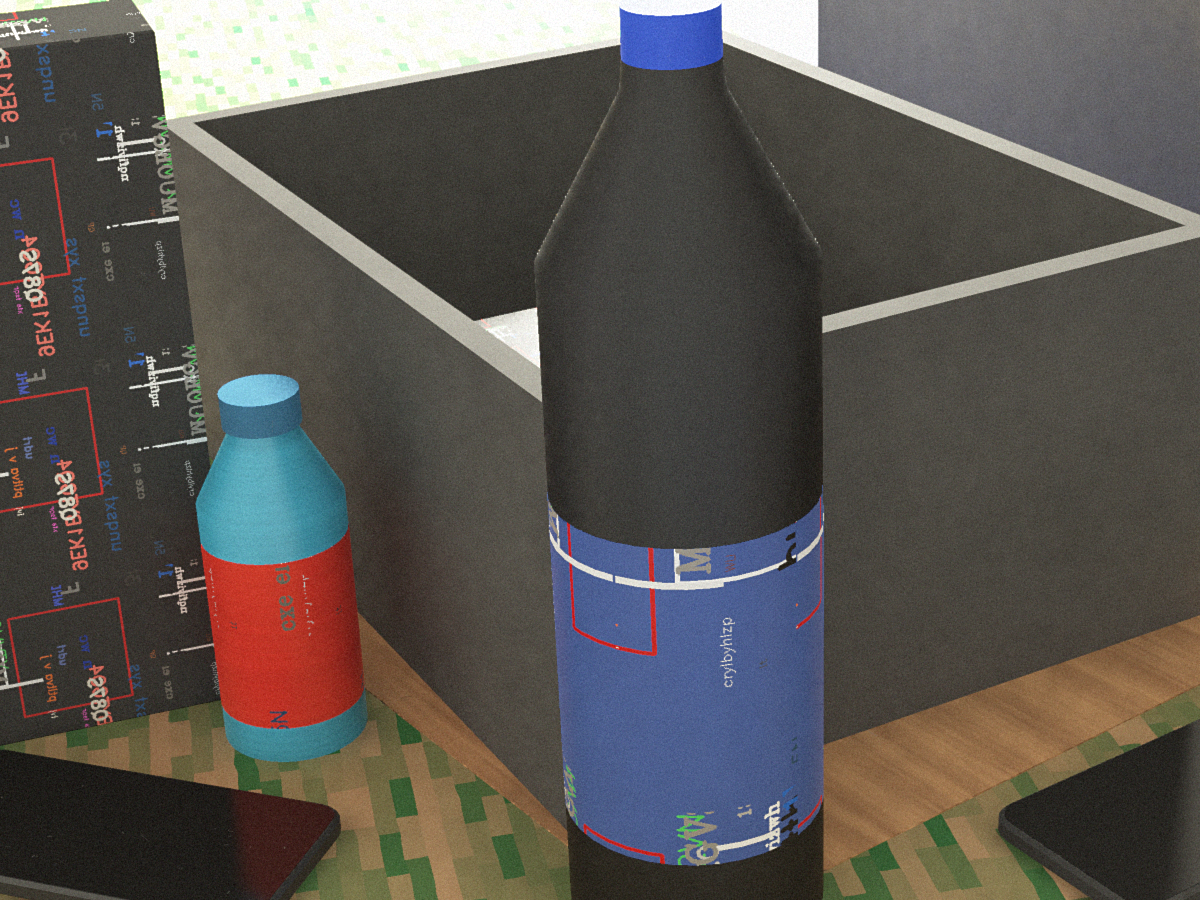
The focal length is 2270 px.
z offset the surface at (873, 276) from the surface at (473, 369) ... 29 cm
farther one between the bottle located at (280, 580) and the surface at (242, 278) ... the surface at (242, 278)
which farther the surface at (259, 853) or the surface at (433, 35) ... the surface at (433, 35)
